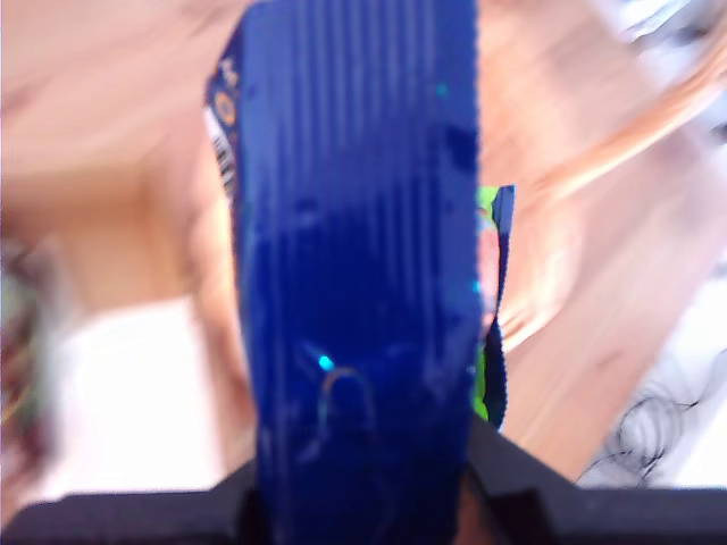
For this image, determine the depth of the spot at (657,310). 18.2 inches
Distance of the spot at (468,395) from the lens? 2.6 inches
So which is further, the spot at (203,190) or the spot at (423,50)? the spot at (203,190)
